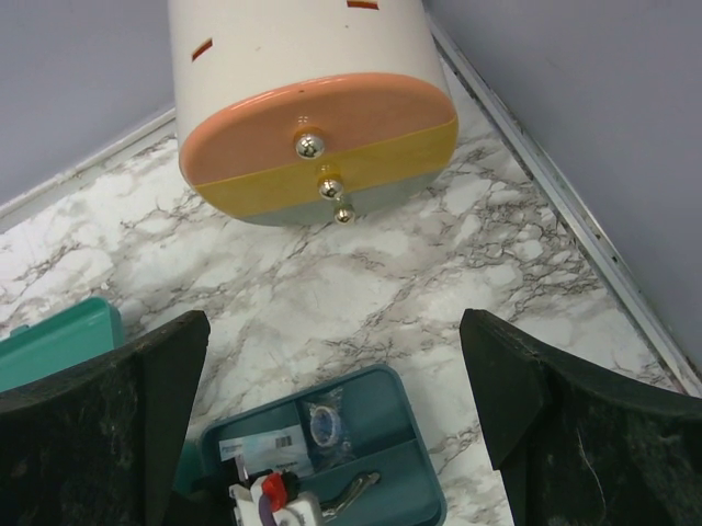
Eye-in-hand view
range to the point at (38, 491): 68 mm
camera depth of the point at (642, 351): 440 mm
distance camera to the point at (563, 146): 494 mm
